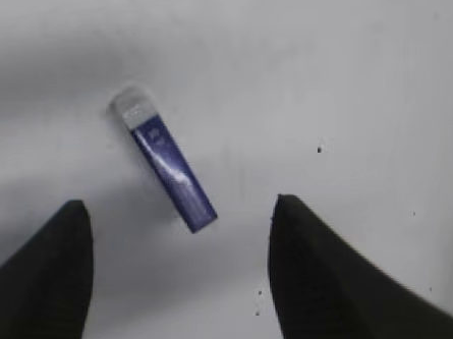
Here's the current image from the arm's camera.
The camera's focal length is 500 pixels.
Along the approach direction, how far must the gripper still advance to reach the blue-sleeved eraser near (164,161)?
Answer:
Roughly 4.4 cm
